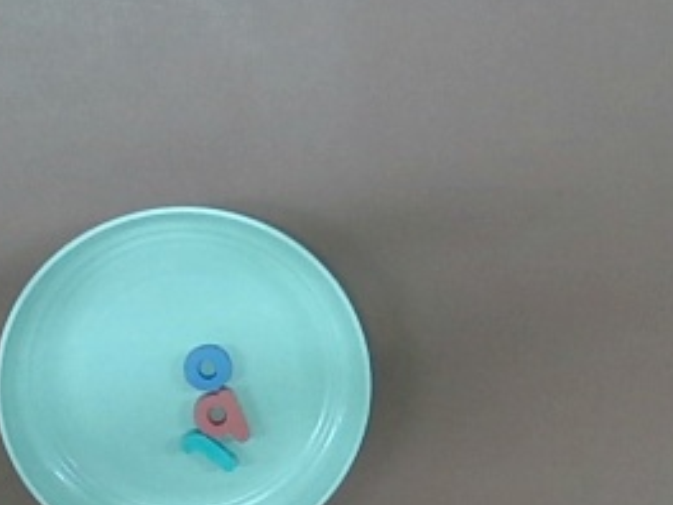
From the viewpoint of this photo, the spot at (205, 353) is 53.5 cm away.
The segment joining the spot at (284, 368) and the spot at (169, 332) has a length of 6.6 cm.
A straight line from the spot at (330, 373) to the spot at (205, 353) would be 6.9 cm long.
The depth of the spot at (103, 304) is 52.4 cm.
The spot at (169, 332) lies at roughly 53.2 cm from the camera.
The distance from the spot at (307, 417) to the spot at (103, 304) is 12.8 cm.
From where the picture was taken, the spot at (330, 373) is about 54.3 cm away.
